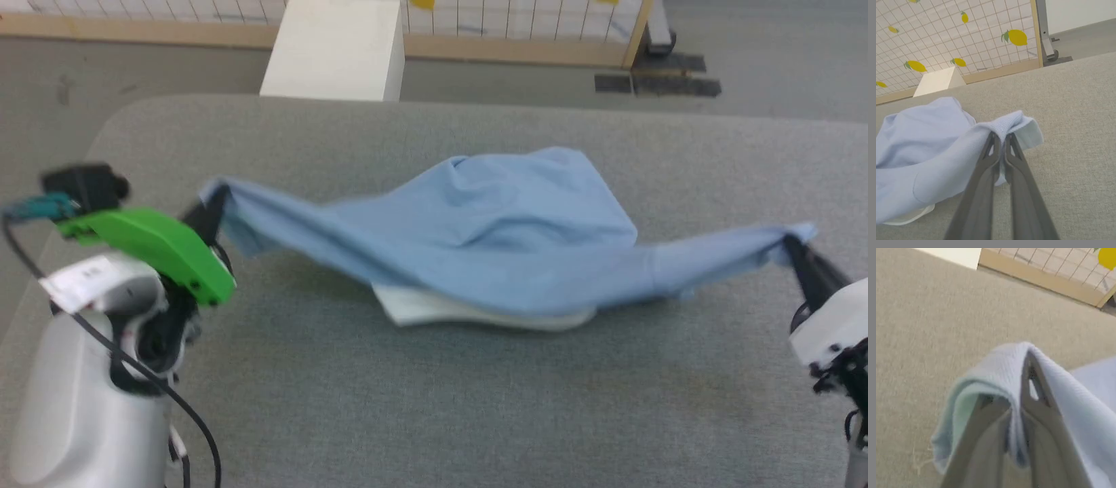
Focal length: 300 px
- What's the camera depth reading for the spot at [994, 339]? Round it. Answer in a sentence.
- The spot at [994, 339] sits about 33 centimetres away.
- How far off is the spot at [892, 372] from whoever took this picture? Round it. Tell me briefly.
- 27 centimetres from the camera.
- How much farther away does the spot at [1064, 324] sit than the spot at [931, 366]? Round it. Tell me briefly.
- Roughly 10 centimetres farther from the camera.
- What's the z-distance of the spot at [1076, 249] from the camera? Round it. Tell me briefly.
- 85 centimetres.
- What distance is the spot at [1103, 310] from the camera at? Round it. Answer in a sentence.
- The camera is 103 centimetres from the spot at [1103, 310].
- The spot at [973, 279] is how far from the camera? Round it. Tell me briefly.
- Looks like 39 centimetres.
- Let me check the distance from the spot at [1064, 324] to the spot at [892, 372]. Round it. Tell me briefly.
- Around 23 centimetres, point to point.
